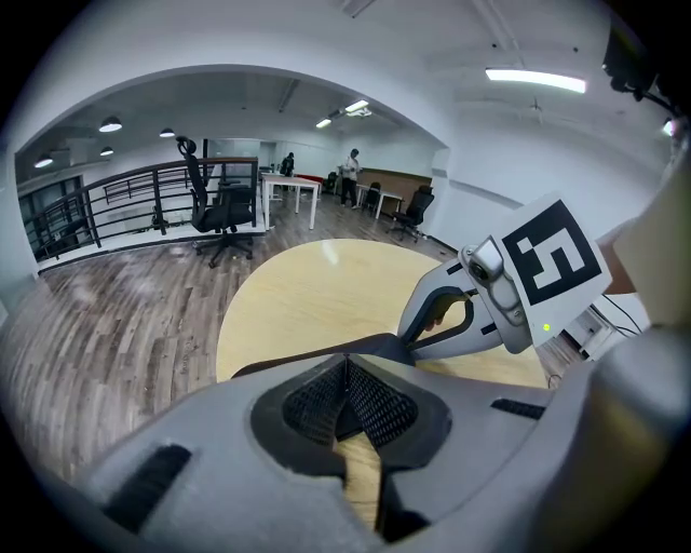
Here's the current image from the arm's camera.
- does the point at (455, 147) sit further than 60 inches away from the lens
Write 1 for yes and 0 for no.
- 1
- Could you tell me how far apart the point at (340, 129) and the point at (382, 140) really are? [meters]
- Approximately 1.680 meters.
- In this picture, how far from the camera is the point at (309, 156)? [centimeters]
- Approximately 468.5 centimeters.
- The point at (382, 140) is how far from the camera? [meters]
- Approximately 4.160 meters.
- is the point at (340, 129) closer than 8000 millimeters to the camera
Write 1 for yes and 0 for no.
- 1
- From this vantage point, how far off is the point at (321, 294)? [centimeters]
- Approximately 24.8 centimeters.
